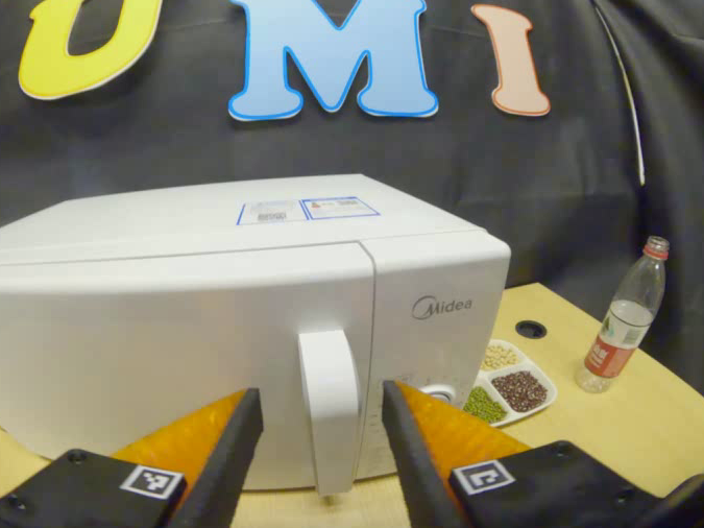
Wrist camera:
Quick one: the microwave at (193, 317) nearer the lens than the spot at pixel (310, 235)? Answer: yes
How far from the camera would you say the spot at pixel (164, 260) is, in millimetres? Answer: Maybe 137 millimetres.
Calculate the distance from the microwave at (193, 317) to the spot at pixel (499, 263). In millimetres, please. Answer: Just about 148 millimetres.
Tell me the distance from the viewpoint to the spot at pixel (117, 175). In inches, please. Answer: I'd say 16.7 inches.
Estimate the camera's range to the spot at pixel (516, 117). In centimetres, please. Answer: Depth: 57.1 centimetres.
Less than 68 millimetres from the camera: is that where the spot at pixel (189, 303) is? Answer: no
